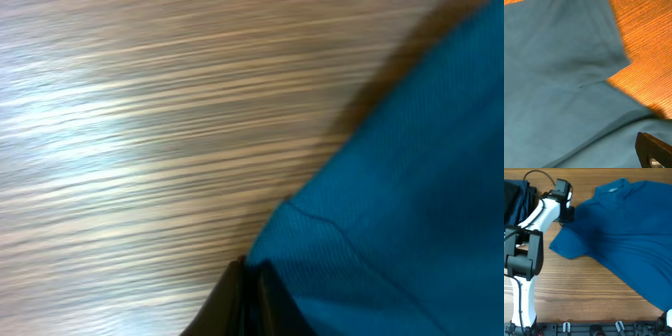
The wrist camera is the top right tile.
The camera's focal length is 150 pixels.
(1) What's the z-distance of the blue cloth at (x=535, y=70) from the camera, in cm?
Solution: 23.7 cm.
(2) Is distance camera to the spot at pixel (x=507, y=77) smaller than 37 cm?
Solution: Yes.
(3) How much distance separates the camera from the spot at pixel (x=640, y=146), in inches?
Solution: 3.8 in.
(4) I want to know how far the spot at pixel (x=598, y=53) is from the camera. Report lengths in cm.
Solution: 24.5 cm.
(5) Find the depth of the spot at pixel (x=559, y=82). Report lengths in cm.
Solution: 23.9 cm.
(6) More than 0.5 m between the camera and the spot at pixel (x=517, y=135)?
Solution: No.
